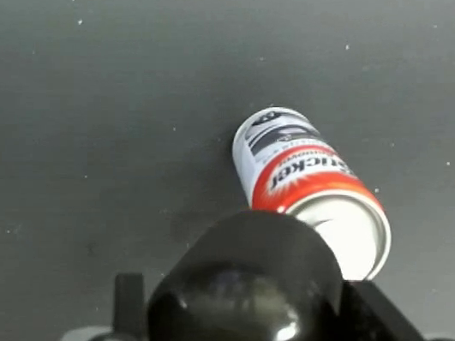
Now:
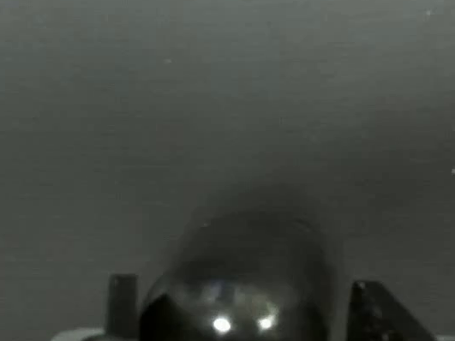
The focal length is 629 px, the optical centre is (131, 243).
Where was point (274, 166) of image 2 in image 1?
[11, 165]
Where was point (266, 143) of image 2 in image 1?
[8, 154]
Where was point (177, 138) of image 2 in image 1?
out of view
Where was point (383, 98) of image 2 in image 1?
[59, 142]
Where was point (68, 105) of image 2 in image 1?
out of view
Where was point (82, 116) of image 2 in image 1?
out of view
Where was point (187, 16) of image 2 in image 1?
out of view
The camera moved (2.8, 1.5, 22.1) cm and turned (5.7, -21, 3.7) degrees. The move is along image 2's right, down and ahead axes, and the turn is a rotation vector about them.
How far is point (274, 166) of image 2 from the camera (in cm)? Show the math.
In image 1: (11, 165)
Lens distortion: small
With the camera's turn undone = (11, 165) rotated by (-5.7, 21, -3.7) degrees = (241, 229)
Disparity in y = 229 − 166 = 63 px
Pixels from centre = 229 − 243 = -14 px
Depth = (focal length × move down − pixels from centre × move ahead) ÷ disparity = (629 × 1.5 − (-14) × 22.1) ÷ 63 = (943.5 − (-309.4)) ÷ 63 = 1252.9 ÷ 63 = 19.9 cm
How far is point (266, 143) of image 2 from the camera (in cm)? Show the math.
In image 1: (8, 154)
Lens distortion: small
With the camera's turn undone = (8, 154) rotated by (-5.7, 21, -3.7) degrees = (238, 219)
Disparity in y = 219 − 143 = 76 px
Pixels from centre = 219 − 243 = -24 px
Depth = (focal length × move down − pixels from centre × move ahead) ÷ disparity = (629 × 1.5 − (-24) × 22.1) ÷ 76 = (943.5 − (-530.4)) ÷ 76 = 1473.9 ÷ 76 = 19.4 cm
